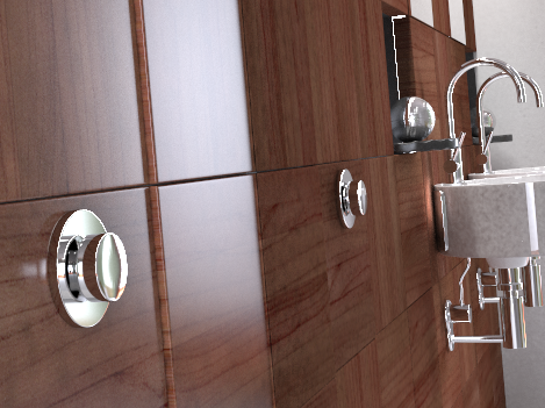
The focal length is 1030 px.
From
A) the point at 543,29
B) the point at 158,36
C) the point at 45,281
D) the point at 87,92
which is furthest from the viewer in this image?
the point at 543,29

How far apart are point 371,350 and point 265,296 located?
14cm

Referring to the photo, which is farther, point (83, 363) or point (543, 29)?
point (543, 29)

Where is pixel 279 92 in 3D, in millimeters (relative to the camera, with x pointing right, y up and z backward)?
(8, 136, -1256)

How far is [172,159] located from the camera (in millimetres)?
1031

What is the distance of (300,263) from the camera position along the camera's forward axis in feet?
4.14

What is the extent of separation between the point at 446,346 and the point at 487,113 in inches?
10.7

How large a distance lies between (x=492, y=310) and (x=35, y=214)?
605 mm

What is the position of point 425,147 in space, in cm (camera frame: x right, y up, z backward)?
(17, 7, -121)

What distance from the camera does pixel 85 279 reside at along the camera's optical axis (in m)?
0.81

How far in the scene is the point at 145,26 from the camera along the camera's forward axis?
0.99 meters

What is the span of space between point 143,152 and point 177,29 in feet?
0.52

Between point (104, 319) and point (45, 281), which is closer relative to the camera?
point (45, 281)

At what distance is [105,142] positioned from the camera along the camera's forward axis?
0.91m

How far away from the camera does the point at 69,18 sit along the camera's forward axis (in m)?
0.86

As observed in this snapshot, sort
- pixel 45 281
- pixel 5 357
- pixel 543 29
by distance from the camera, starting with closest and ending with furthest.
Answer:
1. pixel 5 357
2. pixel 45 281
3. pixel 543 29

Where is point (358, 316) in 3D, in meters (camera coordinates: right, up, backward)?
(0.10, -0.13, -1.25)

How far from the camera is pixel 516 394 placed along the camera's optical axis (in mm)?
1196

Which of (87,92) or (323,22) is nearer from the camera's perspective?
(87,92)

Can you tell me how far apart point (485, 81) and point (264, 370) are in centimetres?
42

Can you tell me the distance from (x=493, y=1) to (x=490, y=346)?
39 centimetres

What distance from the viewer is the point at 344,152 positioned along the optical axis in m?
1.24

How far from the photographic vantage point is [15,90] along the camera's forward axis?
0.77 meters
